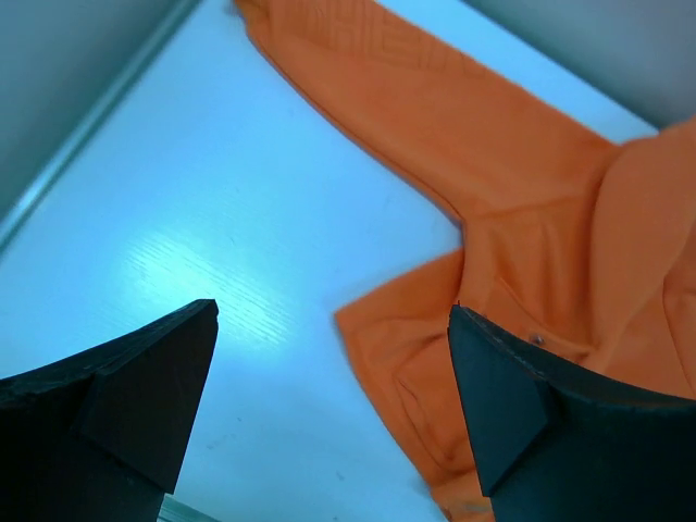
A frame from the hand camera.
In the real scene, the spot at [246, 178] and the spot at [306, 348] are separated by 19.4 cm, point to point.
The distance of the spot at [534, 427] from the spot at [141, 260] is about 42.4 cm.
The spot at [285, 222] is at a depth of 46.7 cm.
Checking the spot at [444, 405] against the spot at [534, 427], the farther from the camera turns out to be the spot at [444, 405].
The distance from the camera to the spot at [246, 178] comes out to 46.6 cm.
Measured from the camera, the spot at [141, 260] is 42.7 cm away.
Measured from the camera, the spot at [306, 348] is 44.7 cm away.
The spot at [261, 421] appears at a camera distance of 42.5 cm.
